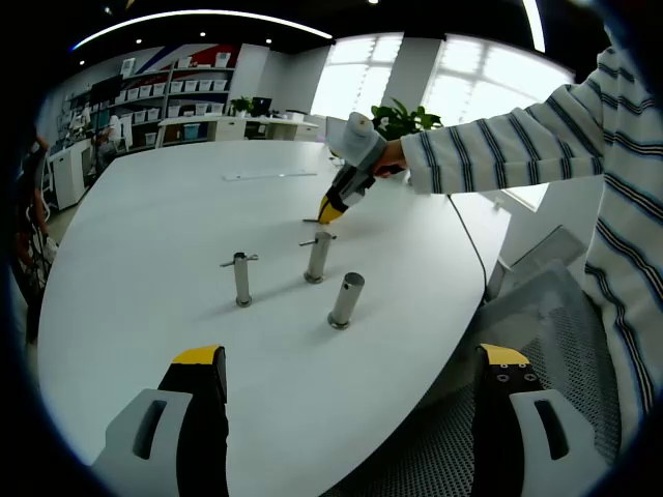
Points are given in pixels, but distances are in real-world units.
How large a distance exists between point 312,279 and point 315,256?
3.5 cm

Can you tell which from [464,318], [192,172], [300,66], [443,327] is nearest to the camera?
[443,327]

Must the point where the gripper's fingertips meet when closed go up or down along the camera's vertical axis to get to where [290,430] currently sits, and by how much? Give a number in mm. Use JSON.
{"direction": "down", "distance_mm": 83}

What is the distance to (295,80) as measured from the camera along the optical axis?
3.718 metres

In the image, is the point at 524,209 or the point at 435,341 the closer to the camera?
the point at 435,341

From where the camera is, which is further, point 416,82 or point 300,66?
point 300,66

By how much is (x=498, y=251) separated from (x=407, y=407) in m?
0.627

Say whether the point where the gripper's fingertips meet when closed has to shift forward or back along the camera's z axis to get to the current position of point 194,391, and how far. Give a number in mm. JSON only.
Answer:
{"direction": "back", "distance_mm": 59}

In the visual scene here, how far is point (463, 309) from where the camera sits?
12.23 inches

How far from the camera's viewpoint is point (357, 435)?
0.139 meters

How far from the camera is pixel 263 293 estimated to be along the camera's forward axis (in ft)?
0.787

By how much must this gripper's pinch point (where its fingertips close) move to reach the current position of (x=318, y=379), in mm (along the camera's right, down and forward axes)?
(-29, 56, 61)

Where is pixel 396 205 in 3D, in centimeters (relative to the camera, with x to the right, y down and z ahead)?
(14.3, -13.9, 61.6)

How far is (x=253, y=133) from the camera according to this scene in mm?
3210

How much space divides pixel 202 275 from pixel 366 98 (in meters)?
3.550

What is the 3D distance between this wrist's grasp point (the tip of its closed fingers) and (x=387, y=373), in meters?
0.111

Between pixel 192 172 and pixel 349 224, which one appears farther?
pixel 192 172

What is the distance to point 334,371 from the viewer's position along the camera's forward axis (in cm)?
18.7

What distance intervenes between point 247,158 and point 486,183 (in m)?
0.707

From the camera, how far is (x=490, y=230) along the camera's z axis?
2.497ft

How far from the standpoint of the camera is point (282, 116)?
3100 millimetres

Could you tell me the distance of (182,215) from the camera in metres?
0.310

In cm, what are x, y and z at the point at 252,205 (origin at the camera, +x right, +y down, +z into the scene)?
(-18.5, -9.4, 39.7)

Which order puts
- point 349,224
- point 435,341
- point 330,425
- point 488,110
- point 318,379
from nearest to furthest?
point 330,425 < point 318,379 < point 435,341 < point 349,224 < point 488,110

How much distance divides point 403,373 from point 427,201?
2.266 ft

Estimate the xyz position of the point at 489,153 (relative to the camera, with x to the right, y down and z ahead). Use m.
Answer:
(0.211, -0.148, 0.252)

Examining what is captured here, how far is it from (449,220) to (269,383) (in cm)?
68.5
